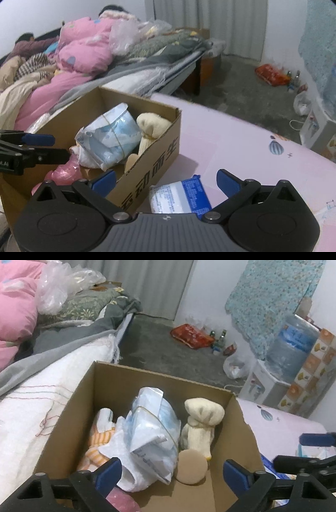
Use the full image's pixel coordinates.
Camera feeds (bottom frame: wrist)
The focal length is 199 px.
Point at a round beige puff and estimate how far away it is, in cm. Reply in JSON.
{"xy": [192, 466], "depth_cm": 27.3}
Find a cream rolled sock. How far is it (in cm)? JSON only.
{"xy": [201, 421], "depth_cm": 28.0}
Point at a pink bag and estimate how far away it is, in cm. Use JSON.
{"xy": [121, 502], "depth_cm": 19.1}
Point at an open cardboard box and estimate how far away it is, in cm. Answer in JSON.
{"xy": [241, 426], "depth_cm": 26.0}
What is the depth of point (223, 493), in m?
0.254
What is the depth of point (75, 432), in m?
0.213
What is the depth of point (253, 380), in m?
1.265
